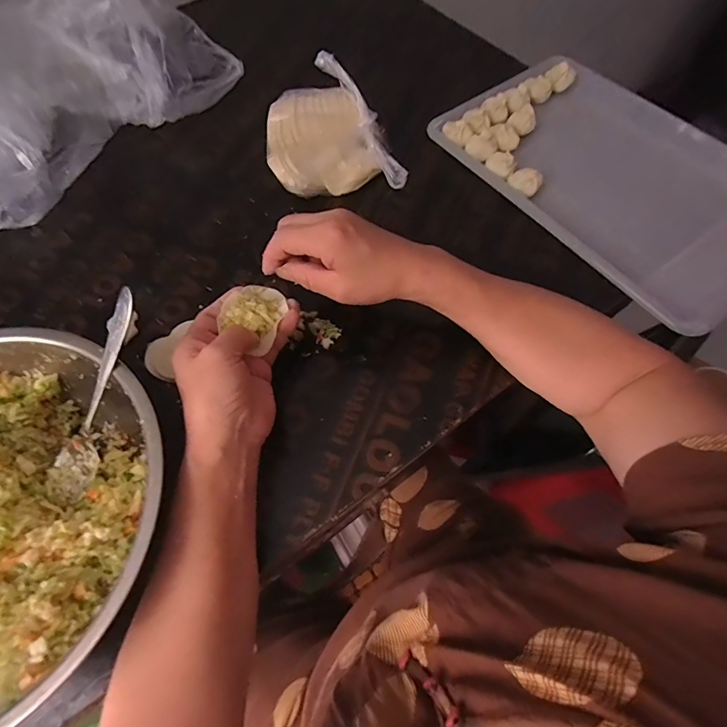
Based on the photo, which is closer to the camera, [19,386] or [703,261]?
[19,386]

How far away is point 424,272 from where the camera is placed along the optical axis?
0.323m

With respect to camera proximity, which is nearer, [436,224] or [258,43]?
[436,224]

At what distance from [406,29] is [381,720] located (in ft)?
2.530

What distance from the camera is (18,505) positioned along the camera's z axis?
0.303 metres

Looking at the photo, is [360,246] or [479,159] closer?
[360,246]

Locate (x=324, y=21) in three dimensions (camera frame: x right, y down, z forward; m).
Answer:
(-0.055, -0.486, 0.588)

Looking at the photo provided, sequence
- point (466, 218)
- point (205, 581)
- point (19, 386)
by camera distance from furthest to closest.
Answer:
point (466, 218) → point (19, 386) → point (205, 581)

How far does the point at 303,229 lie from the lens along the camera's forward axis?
315mm

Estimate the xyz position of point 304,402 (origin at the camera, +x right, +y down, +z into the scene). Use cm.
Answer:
(-5.2, 3.5, 36.6)

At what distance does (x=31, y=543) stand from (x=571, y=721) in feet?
1.064

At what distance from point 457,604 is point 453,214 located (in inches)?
14.53

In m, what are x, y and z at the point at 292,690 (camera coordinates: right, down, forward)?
(-0.079, 0.364, 0.461)

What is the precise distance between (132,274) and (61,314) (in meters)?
0.075

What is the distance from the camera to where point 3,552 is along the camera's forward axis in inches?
10.69

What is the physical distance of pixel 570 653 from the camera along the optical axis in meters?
0.206

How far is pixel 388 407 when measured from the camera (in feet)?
1.191

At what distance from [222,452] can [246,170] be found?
35.3cm

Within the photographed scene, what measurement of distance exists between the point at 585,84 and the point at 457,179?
0.211 metres

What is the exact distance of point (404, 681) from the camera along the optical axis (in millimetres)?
269

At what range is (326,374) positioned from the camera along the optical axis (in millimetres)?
379

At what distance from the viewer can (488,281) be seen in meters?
0.333

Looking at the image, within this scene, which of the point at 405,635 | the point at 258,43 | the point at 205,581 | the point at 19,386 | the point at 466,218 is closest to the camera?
the point at 205,581
